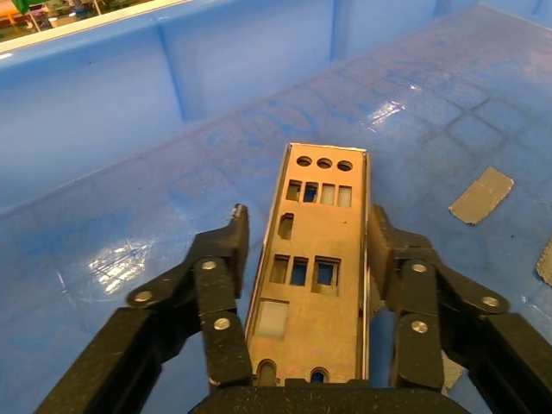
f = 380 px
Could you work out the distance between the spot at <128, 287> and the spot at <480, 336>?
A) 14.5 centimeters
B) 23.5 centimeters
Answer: A)
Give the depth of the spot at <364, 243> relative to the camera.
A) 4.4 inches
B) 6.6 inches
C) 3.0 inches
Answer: B)
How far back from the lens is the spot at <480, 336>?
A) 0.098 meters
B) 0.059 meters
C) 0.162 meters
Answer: A)
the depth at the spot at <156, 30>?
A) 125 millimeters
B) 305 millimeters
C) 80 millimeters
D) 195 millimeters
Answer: D)
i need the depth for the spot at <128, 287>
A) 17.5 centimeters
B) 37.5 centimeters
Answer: A)
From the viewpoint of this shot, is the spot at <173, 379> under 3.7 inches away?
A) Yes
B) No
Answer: B)
